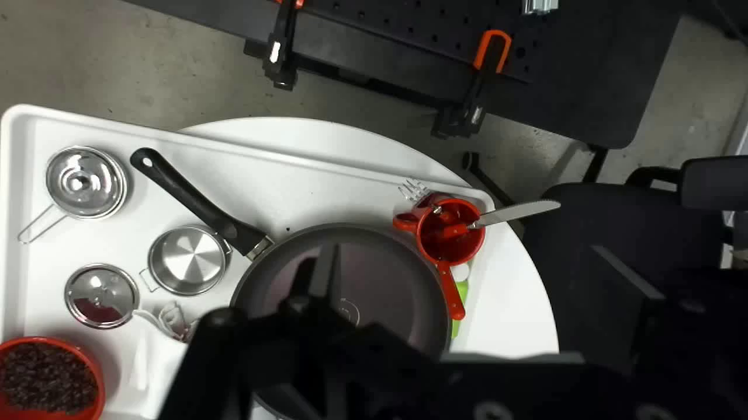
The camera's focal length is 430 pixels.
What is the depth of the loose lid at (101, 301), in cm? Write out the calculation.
Real span ≈ 9.1 cm
Opposite edges: (101, 265), (101, 328)
Span in pixels = 328 - 265 = 63 px
Distance = focal length × real span / span in pixels = 430 × 9.1 / 63 = 62.1 cm
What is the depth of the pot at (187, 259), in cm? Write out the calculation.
Real span ≈ 10.5 cm
Opposite edges: (149, 248), (222, 276)
Span in pixels = √((222 - 149)² + (276 - 248)²) = 78 px
Distance = focal length × real span / span in pixels = 430 × 10.5 / 78 = 57.9 cm
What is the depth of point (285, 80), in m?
0.470
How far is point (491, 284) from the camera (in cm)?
65.1
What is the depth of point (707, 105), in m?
1.448
